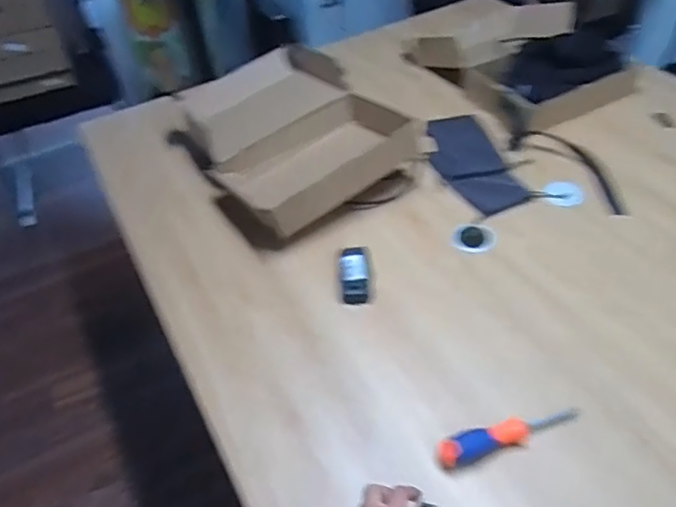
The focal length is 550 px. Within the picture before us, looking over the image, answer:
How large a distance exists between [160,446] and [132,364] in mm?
287

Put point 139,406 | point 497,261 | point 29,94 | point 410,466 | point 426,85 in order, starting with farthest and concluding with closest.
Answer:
point 29,94, point 139,406, point 426,85, point 497,261, point 410,466

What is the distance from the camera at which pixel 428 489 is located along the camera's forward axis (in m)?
0.64

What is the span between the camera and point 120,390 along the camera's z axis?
166.8 centimetres

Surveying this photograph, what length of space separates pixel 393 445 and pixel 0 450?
141.1 cm

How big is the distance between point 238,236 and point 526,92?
2.219ft

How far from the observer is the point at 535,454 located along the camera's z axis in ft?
2.11

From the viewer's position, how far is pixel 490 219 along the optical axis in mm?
954

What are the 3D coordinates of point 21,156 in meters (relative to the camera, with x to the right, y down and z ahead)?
(-1.330, -0.409, 2.330)

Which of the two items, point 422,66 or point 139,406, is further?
point 139,406

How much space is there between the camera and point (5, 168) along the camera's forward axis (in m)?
2.36

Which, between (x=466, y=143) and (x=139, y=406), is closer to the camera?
(x=466, y=143)

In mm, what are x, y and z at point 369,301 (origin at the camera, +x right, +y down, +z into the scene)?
(49, 73, 848)

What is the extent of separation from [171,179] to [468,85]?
695 mm

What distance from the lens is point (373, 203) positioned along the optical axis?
3.291 ft

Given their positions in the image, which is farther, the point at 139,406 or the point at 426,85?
the point at 139,406

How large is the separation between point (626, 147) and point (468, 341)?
0.66 metres

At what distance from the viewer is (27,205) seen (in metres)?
2.39

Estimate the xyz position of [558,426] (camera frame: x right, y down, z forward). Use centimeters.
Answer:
(26.5, 20.8, 67.0)

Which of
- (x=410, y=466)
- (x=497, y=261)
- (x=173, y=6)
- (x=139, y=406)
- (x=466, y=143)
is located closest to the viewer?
(x=410, y=466)

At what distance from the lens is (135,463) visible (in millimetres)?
1528

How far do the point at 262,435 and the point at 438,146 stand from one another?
2.228 ft

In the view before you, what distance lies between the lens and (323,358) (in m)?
0.79
